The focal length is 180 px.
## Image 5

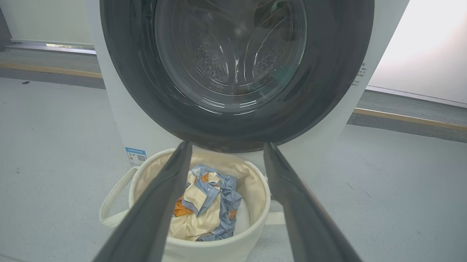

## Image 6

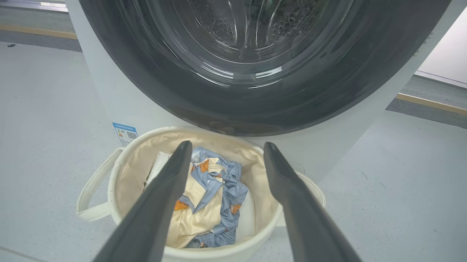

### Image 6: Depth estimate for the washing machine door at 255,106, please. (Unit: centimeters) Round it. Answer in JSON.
{"value_cm": 33}

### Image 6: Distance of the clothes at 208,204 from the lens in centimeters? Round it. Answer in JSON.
{"value_cm": 31}

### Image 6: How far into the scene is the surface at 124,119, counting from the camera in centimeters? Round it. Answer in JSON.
{"value_cm": 45}

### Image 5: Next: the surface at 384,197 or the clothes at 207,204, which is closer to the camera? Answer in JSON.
{"value": "clothes at 207,204"}

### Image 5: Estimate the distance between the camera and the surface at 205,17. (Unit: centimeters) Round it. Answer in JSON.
{"value_cm": 37}

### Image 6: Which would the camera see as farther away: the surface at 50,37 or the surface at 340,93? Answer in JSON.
{"value": "surface at 50,37"}

